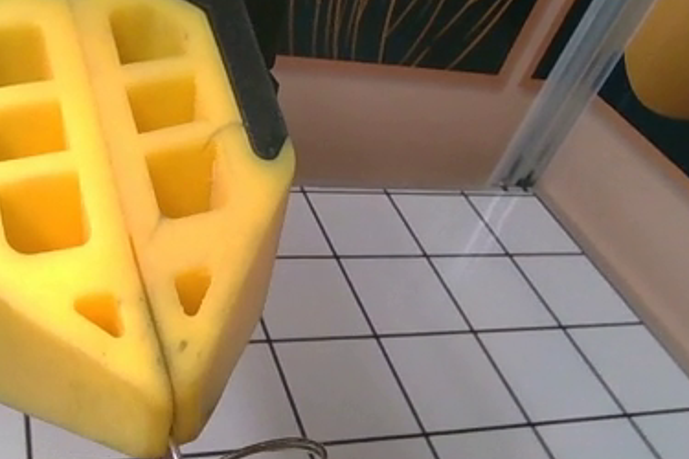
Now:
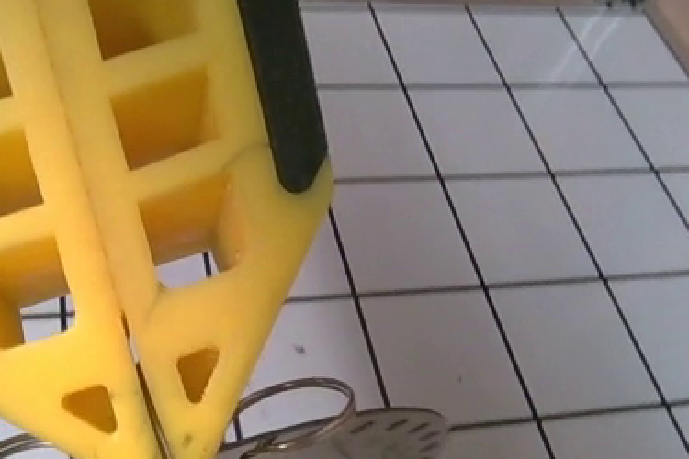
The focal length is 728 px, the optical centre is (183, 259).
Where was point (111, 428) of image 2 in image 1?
moved
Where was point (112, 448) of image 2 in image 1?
moved
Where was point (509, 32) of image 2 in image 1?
[424, 211]
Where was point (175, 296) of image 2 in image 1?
moved
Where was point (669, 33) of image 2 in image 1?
[558, 212]
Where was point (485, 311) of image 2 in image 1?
[429, 457]
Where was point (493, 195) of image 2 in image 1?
[424, 351]
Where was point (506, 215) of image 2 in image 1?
[438, 369]
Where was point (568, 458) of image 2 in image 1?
out of view
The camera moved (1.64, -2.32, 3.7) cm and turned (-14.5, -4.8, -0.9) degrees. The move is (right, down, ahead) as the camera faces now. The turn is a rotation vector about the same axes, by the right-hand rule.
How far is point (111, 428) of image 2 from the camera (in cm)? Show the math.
Same point in image 1: it moved, so can't triangulate
Depth by eye ≈ 7.9 cm
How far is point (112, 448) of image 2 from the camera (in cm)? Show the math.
Same point in image 1: it moved, so can't triangulate
Depth by eye ≈ 7.8 cm
